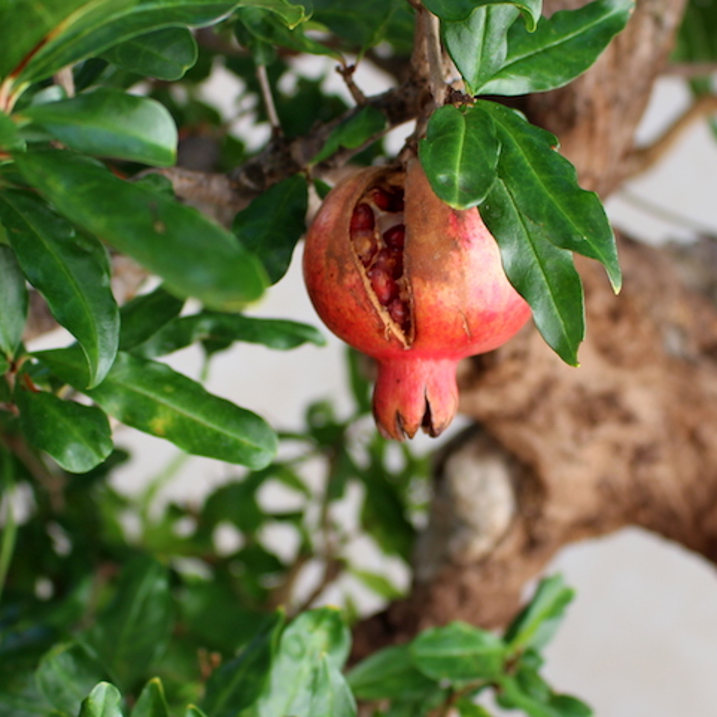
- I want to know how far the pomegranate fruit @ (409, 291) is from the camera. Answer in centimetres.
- Looks like 38.9 centimetres.
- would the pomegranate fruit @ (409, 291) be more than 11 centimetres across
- No
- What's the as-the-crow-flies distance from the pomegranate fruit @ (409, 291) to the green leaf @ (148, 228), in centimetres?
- The distance is about 9.2 centimetres.
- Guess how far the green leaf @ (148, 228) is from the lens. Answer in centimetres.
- It's about 30.7 centimetres away.
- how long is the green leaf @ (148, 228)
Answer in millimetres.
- I make the green leaf @ (148, 228) about 49 millimetres.
